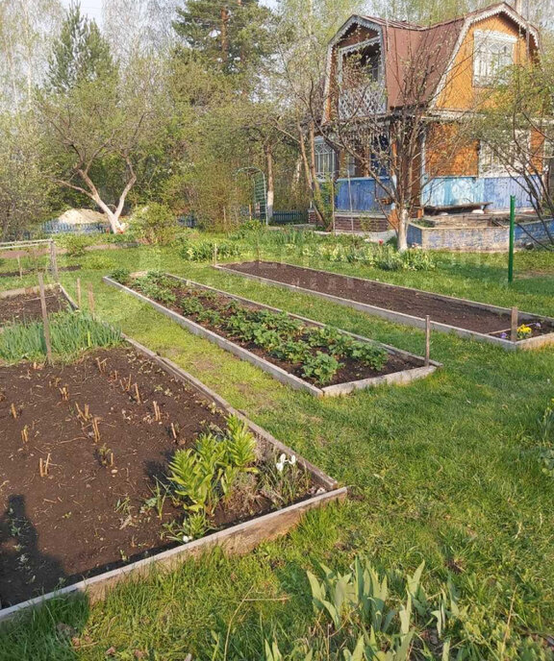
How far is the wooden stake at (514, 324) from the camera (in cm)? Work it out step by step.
Endpoints: (514, 306), (513, 342)
Real span ≈ 38.7 cm
Span in pixels = √((514 - 513)² + (342 - 306)²) = 36 px
Focal length ≈ 550 px
Distance = focal length · real span / span in pixels = 550 · 38.7 / 36 = 591.2 cm
